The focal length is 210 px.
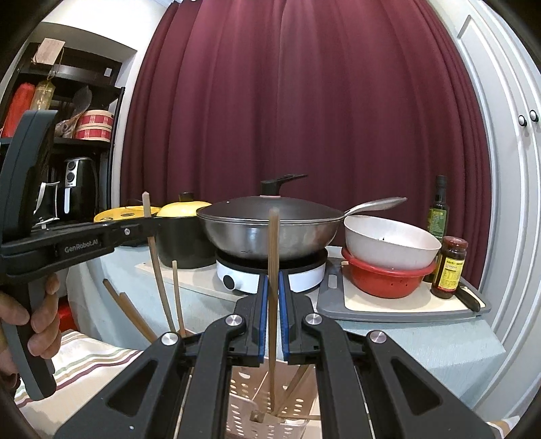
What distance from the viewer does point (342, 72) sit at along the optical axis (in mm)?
624

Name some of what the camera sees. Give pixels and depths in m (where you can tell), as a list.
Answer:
- sauce jar (451, 266)
- holder (243, 405): 0.139 m

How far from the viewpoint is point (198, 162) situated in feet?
2.982

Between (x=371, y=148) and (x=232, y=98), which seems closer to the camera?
(x=371, y=148)

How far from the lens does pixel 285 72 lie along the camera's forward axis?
0.663 metres

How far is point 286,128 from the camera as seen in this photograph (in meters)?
0.727

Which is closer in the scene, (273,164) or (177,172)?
(273,164)

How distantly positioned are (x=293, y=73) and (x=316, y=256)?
728 millimetres

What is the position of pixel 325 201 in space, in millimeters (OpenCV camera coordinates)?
(198, -101, 757)

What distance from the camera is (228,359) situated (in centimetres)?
6.2

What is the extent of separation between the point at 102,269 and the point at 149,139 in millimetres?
786

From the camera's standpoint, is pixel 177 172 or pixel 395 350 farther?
pixel 177 172

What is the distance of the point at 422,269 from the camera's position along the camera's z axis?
303 millimetres

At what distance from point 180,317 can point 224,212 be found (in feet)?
0.642

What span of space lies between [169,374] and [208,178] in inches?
36.78

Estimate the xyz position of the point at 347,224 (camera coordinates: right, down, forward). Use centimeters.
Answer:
(16.0, -0.9, 42.4)

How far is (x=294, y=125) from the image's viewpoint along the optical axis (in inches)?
28.29

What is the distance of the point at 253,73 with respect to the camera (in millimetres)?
733
